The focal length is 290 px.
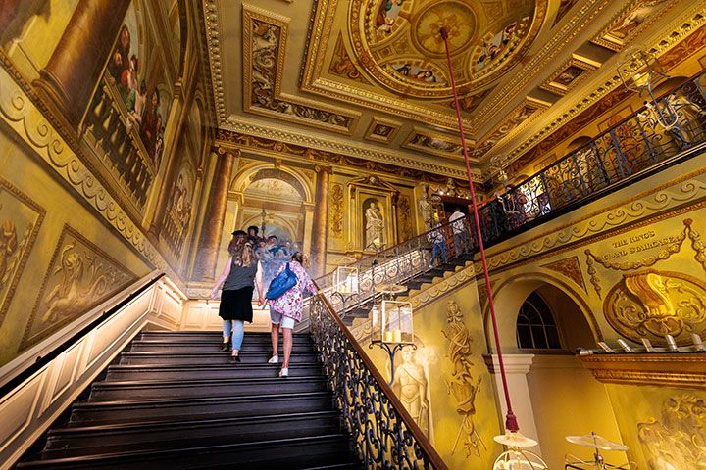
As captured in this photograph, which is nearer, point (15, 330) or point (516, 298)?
point (15, 330)

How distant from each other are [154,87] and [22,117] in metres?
2.54

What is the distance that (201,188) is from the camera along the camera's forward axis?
24.5ft

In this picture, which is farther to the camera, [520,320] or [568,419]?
[520,320]

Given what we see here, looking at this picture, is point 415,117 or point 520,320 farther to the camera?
point 415,117

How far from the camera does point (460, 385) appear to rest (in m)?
5.60

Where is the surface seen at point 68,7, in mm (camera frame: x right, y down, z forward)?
(-2050, -1641, 2109)

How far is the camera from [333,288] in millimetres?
6285

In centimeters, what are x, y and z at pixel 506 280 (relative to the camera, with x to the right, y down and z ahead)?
(306, 91, 585)

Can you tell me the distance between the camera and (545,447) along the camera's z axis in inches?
216

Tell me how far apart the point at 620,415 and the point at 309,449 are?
14.0 feet

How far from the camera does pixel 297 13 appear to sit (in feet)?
20.8

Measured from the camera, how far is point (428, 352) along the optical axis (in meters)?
5.55

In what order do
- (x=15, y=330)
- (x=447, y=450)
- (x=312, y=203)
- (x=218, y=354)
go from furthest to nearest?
(x=312, y=203), (x=447, y=450), (x=218, y=354), (x=15, y=330)

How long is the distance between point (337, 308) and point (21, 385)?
4.54 m

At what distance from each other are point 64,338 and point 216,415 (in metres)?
1.39

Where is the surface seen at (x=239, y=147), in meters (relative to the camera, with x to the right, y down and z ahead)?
(-3.32, -2.57, 8.59)

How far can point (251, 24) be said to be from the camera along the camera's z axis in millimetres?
6434

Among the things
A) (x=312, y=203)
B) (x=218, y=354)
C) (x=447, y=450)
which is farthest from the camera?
(x=312, y=203)

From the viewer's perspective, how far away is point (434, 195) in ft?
33.9

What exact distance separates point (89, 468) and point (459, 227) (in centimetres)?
745

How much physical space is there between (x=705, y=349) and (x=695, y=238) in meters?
1.19

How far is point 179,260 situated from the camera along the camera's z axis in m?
6.34
